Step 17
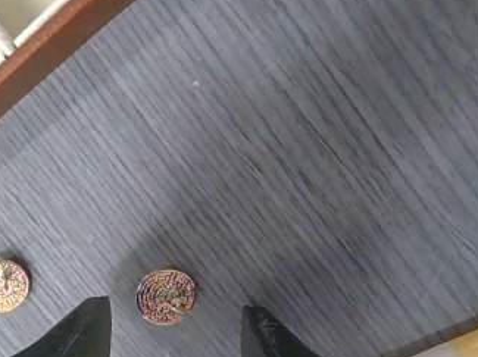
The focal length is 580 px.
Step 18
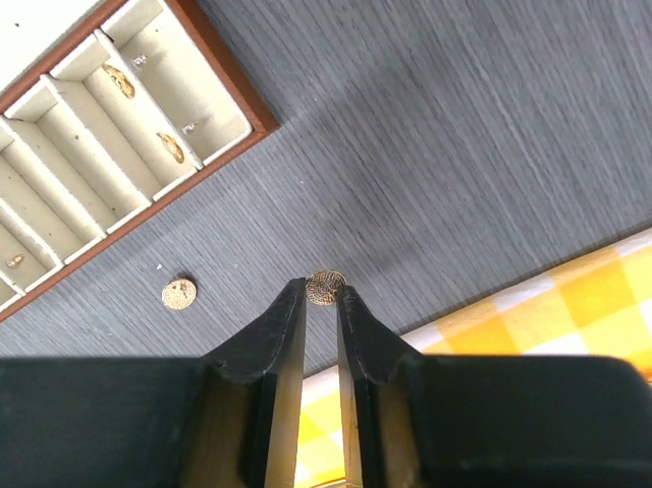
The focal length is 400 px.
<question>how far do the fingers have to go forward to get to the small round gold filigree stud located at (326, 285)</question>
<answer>Approx. 0.7 cm.</answer>
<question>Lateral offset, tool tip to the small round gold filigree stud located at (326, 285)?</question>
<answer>0.2 cm to the right.</answer>
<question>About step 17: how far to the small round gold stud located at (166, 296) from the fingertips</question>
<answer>Approx. 0.6 cm.</answer>
